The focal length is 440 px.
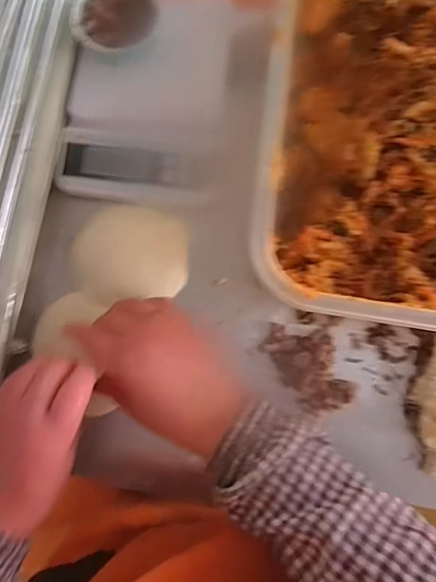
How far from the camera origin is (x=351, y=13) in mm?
370

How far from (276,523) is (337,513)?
37mm

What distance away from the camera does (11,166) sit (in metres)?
0.350

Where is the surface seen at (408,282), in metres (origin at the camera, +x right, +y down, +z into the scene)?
(0.138, -0.011, 0.345)

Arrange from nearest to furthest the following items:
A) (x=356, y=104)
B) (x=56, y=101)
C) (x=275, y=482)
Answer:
1. (x=275, y=482)
2. (x=356, y=104)
3. (x=56, y=101)

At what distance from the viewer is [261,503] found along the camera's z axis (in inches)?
12.30

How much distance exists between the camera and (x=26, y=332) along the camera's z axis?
1.403 ft

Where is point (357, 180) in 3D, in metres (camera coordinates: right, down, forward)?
(0.107, -0.088, 0.343)

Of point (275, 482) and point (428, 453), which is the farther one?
point (428, 453)

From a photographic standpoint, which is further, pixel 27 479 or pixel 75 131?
pixel 75 131

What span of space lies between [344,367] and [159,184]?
0.236 m

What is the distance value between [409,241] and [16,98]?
0.341m

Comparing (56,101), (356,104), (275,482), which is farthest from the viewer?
(56,101)

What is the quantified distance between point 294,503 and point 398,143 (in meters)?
0.252

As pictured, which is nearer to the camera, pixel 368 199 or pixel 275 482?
pixel 275 482

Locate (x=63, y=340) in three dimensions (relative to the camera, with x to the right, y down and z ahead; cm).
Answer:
(-12.8, 3.8, 36.6)

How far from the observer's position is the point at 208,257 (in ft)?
1.404

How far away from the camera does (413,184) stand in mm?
339

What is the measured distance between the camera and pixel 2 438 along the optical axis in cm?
32.0

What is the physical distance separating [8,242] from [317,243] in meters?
0.254

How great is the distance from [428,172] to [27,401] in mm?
330

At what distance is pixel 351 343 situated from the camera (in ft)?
1.393

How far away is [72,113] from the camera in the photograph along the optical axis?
40.4 centimetres
